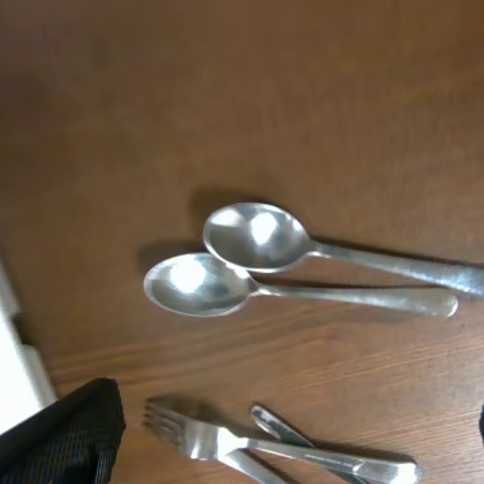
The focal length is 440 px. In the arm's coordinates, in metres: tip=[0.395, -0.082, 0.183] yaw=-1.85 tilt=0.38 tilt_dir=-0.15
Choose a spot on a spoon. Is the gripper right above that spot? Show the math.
Spoon: pixel (254, 235)
Spot straight below the gripper: (313, 279)
Gap right in the image ~ -0.037 m
Gap up in the image ~ 0.028 m
Image right, in the arm's axes = (cos(yaw), sin(yaw)) = (cos(-1.85), sin(-1.85)) = (-0.276, -0.961)
Image up, in the arm's axes = (-sin(yaw), cos(yaw)) = (0.961, -0.276)
Move = gap right * image right + gap up * image up = -0.037 * (-0.276, -0.961) + 0.028 * (0.961, -0.276) = (0.037, 0.028) m
New position = tip + move = (0.395, -0.082) + (0.037, 0.028) = (0.432, -0.054) m
Distance to move = sqrt(0.037**2 + 0.028**2) = 0.046 m
Lined up (within 0.02 m)? 0.046 >= 0.02, so no
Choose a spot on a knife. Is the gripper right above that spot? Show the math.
Knife: pixel (269, 422)
Spot straight below the gripper: (313, 279)
Gap right in the image ~ -0.029 m
Gap up in the image ~ -0.098 m
Image right, in the arm's axes = (cos(yaw), sin(yaw)) = (cos(-1.85), sin(-1.85)) = (-0.276, -0.961)
Image up, in the arm's axes = (-sin(yaw), cos(yaw)) = (0.961, -0.276)
Move = gap right * image right + gap up * image up = -0.029 * (-0.276, -0.961) + (-0.098) * (0.961, -0.276) = (-0.086, 0.055) m
New position = tip + move = (0.395, -0.082) + (-0.086, 0.055) = (0.309, -0.027) m
Distance to move = sqrt((-0.086)**2 + 0.055**2) = 0.102 m
Lined up (within 0.02 m)? 0.102 >= 0.02, so no
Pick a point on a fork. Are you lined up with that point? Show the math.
Fork: pixel (203, 441)
Spot straight below the gripper: (313, 279)
Gap right in the image ~ -0.075 m
Gap up in the image ~ -0.113 m
Image right, in the arm's axes = (cos(yaw), sin(yaw)) = (cos(-1.85), sin(-1.85)) = (-0.276, -0.961)
Image up, in the arm's axes = (-sin(yaw), cos(yaw)) = (0.961, -0.276)
Move = gap right * image right + gap up * image up = -0.075 * (-0.276, -0.961) + (-0.113) * (0.961, -0.276) = (-0.088, 0.103) m
New position = tip + move = (0.395, -0.082) + (-0.088, 0.103) = (0.307, 0.021) m
Distance to move = sqrt((-0.088)**2 + 0.103**2) = 0.135 m
Lined up (within 0.02 m)? 0.135 >= 0.02, so no
